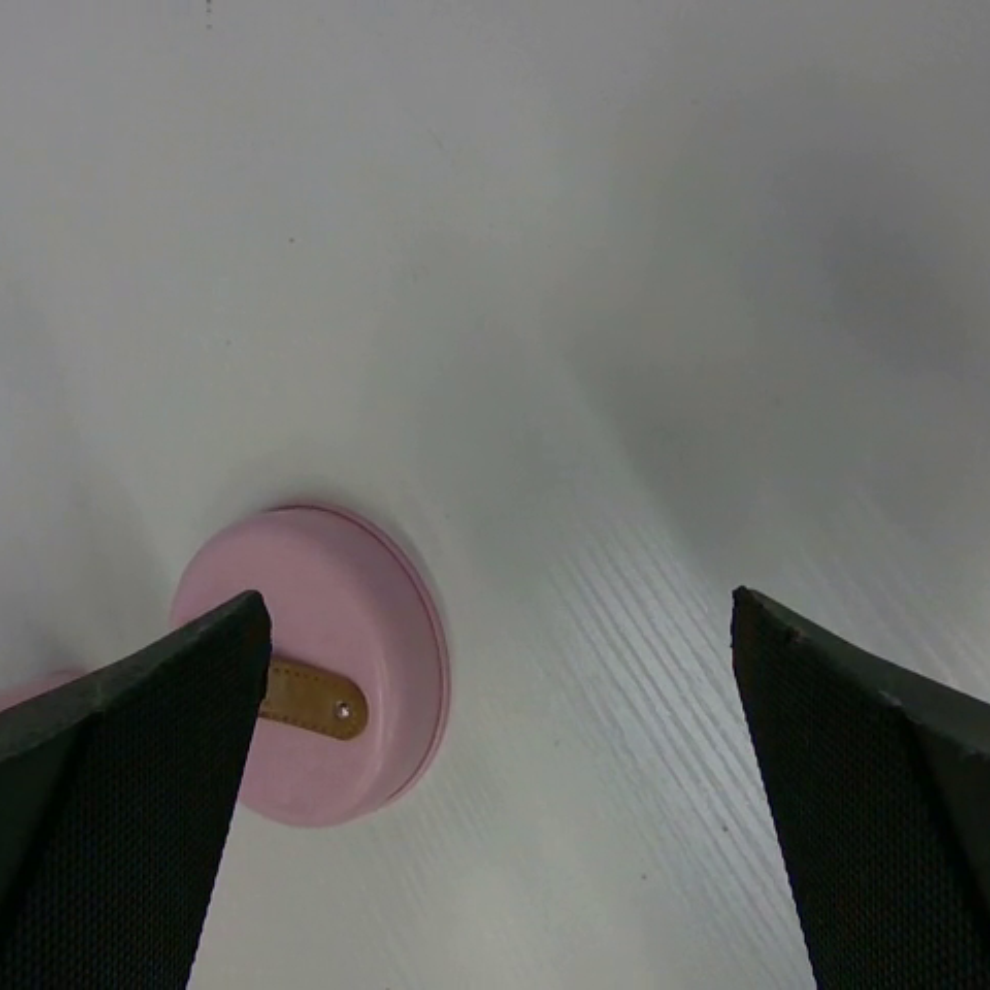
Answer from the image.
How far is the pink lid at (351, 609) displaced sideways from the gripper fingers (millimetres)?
left by 44 mm
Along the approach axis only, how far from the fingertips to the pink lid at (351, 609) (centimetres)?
5.1 cm
